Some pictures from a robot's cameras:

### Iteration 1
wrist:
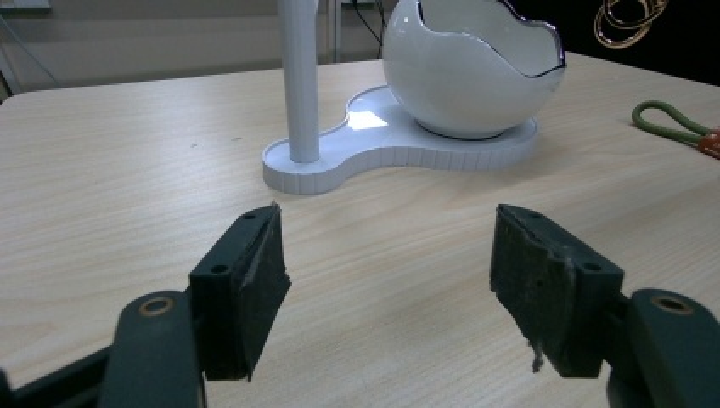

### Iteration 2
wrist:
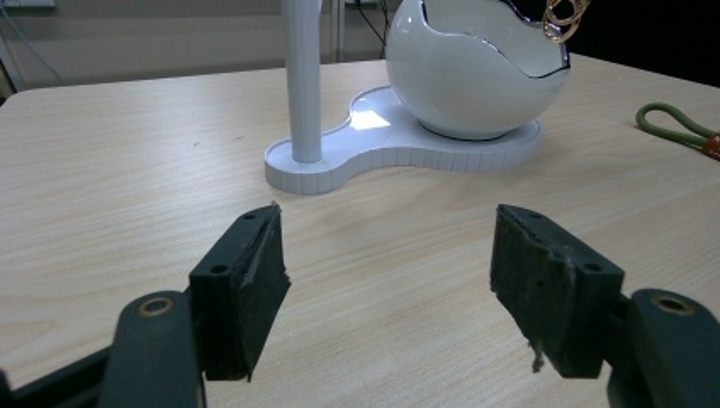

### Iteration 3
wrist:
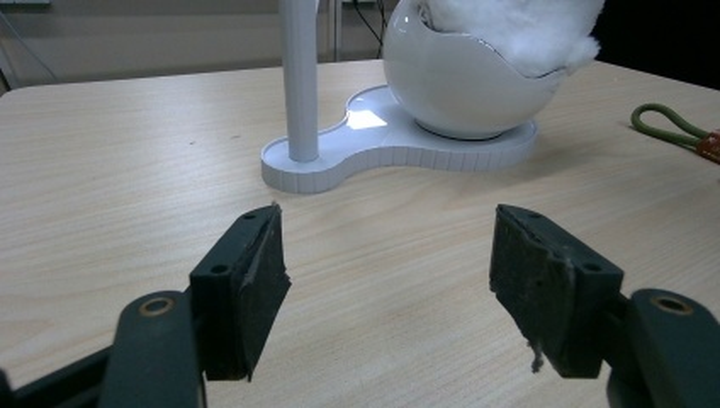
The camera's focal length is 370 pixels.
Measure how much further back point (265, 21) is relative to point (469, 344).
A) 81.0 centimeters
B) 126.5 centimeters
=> B) 126.5 centimeters
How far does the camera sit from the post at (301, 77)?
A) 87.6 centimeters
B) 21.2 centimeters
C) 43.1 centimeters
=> B) 21.2 centimeters
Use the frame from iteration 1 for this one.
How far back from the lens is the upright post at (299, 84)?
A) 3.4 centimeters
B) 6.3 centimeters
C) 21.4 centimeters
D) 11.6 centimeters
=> C) 21.4 centimeters
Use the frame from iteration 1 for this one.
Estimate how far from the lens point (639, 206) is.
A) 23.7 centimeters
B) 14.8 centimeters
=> A) 23.7 centimeters
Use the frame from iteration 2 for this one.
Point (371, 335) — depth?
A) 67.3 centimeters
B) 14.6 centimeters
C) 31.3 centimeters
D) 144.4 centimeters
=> B) 14.6 centimeters
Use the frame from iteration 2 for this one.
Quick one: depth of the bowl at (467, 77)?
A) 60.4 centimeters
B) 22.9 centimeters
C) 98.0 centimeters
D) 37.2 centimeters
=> B) 22.9 centimeters
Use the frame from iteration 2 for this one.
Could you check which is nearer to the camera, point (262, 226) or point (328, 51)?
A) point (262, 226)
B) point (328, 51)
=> A) point (262, 226)
